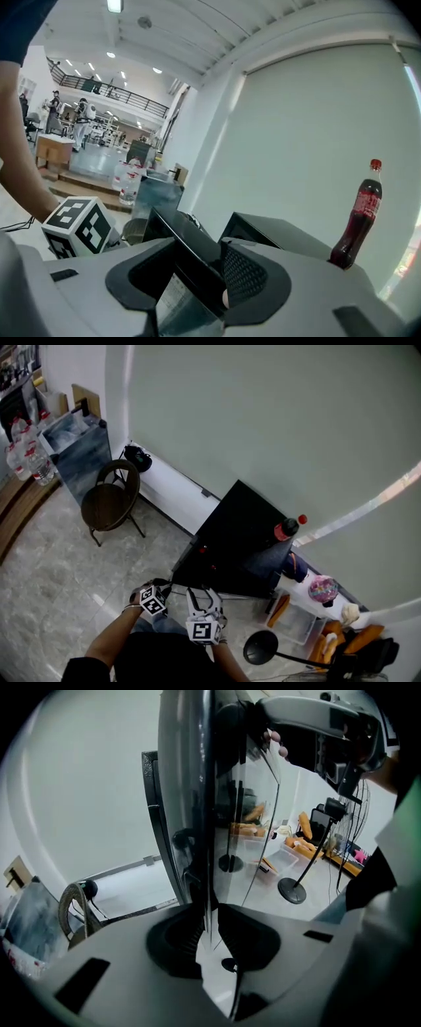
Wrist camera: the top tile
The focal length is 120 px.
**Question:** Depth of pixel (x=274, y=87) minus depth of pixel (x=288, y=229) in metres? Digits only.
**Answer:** 0.64

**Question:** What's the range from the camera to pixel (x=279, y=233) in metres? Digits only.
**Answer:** 0.22

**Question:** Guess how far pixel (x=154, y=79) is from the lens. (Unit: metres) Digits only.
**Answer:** 4.71

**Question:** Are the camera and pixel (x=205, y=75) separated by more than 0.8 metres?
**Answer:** Yes.

